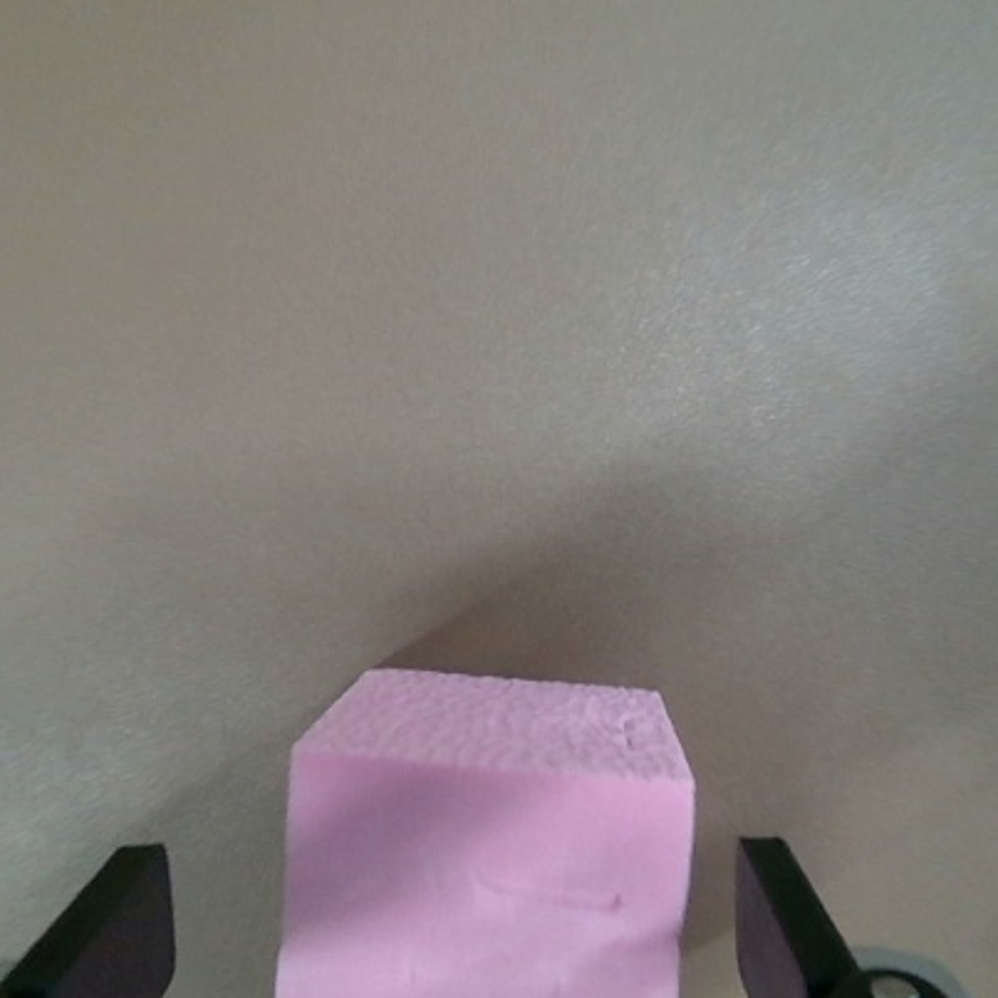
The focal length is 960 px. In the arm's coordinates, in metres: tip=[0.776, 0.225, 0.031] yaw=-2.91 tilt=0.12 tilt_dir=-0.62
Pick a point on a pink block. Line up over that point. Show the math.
Pink block: pixel (494, 828)
Where the gripper would land: (455, 857)
Offset right in the image ~ 0.010 m
Offset up in the image ~ 0.015 m
Image right, in the arm's axes = (cos(yaw), sin(yaw)) = (cos(-2.91), sin(-2.91)) = (-0.973, -0.230)
Image up, in the arm's axes = (-sin(yaw), cos(yaw)) = (0.230, -0.973)
Move = offset right * image right + offset up * image up = 0.010 * (-0.973, -0.230) + 0.015 * (0.230, -0.973) = (-0.006, -0.017) m
Goal = tip + move = (0.776, 0.225) + (-0.006, -0.017) = (0.770, 0.208) m
Distance to move = sqrt((-0.006)**2 + (-0.017)**2) = 0.018 m
Lined up before moving (within 0.02 m)? 0.018 < 0.02, so yes
